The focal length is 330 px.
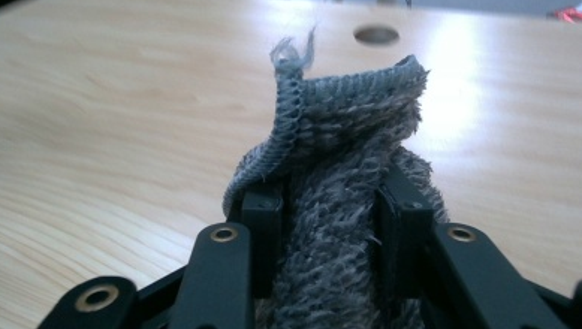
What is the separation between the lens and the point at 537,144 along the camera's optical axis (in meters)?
0.229

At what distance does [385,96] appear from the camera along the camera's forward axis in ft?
0.269

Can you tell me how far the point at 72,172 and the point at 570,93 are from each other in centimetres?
40.2

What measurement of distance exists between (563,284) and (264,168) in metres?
0.177

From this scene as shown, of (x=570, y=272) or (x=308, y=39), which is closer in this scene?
(x=570, y=272)

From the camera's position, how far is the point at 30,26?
1.474 feet

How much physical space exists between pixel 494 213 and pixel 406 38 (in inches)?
8.95

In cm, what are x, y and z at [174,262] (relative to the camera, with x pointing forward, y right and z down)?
(18.8, -6.7, 5.7)

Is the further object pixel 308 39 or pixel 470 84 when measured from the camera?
pixel 308 39

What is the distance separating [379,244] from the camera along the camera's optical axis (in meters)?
0.080

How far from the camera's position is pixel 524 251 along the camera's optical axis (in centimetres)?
17.6

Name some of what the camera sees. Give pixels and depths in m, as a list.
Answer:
- cloth [347,124]: 0.081 m

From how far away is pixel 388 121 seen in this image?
8.6 cm

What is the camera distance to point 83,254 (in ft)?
0.646

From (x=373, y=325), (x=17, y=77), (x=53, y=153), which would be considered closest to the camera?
(x=373, y=325)

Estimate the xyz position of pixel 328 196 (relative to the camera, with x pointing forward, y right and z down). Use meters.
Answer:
(0.081, 0.009, 0.008)

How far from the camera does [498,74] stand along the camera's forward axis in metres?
0.290

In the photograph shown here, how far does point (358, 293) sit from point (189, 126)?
0.229m
